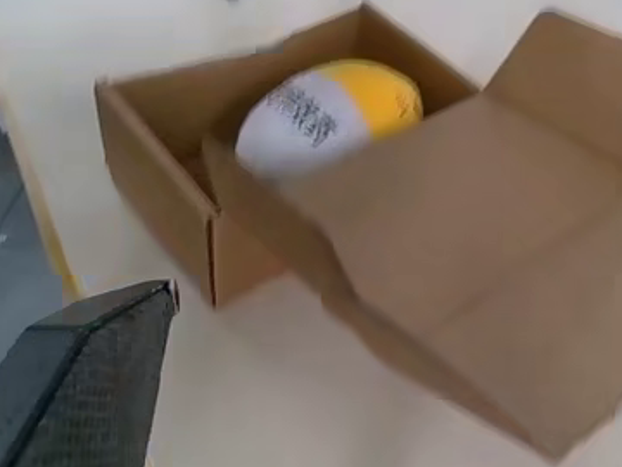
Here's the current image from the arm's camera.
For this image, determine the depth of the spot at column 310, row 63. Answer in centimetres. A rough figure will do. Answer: around 33cm
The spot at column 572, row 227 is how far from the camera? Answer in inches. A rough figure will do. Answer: around 10in
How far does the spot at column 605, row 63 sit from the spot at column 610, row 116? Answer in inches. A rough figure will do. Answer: around 1in
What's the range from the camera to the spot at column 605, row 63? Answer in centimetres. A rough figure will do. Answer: around 28cm
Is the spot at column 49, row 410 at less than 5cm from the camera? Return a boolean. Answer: false
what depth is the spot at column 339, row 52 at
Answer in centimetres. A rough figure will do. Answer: around 34cm
